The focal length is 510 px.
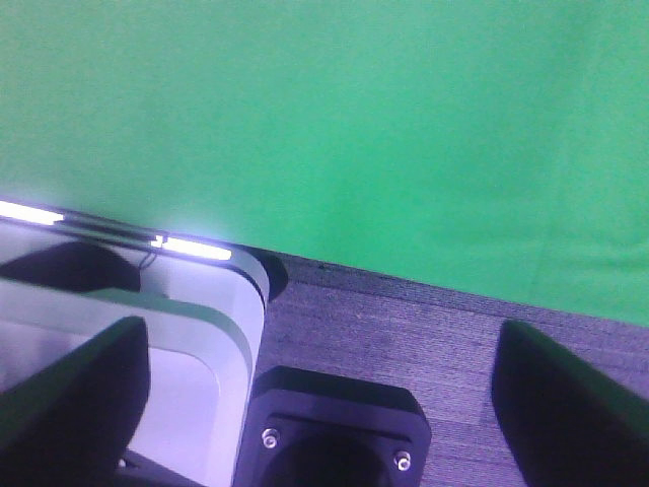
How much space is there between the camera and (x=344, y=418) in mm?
268

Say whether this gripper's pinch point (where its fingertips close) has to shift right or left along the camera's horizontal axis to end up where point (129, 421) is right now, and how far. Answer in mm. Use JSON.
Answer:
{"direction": "left", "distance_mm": 42}

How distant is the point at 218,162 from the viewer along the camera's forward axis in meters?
0.27

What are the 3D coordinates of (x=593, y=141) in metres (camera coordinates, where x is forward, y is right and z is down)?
(0.277, 0.146, -0.045)

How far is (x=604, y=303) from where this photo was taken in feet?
0.97

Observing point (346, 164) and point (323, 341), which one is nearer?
point (346, 164)

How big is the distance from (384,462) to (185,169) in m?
0.19

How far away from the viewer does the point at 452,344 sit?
1263 millimetres

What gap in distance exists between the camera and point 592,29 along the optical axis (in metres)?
0.27

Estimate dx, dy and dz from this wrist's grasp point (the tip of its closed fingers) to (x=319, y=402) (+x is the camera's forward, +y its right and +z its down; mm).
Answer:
(147, -3, 61)

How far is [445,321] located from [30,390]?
4.046ft

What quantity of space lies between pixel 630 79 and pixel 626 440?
9.97 inches

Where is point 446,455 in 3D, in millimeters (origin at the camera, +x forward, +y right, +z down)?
(1321, 315, 593)

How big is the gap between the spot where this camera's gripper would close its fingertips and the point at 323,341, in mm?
1151

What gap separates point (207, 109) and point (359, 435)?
0.19 metres

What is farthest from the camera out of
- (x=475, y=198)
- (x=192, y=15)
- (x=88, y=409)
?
(x=475, y=198)

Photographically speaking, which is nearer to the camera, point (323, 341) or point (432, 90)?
point (432, 90)

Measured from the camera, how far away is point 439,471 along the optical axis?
4.357ft

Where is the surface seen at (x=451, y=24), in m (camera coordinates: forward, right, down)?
(0.263, 0.065, -0.103)

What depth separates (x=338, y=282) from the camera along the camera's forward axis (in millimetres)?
1212

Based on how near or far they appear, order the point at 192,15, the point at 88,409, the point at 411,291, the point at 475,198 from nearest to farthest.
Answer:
the point at 88,409, the point at 192,15, the point at 475,198, the point at 411,291

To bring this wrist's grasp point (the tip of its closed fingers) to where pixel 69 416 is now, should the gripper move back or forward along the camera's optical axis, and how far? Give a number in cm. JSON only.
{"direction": "back", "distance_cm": 3.7}

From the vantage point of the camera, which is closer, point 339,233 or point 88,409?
point 88,409

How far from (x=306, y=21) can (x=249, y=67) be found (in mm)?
37

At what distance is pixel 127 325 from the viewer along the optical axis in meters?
0.11

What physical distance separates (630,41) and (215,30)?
0.707 ft

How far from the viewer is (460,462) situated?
1.33 m
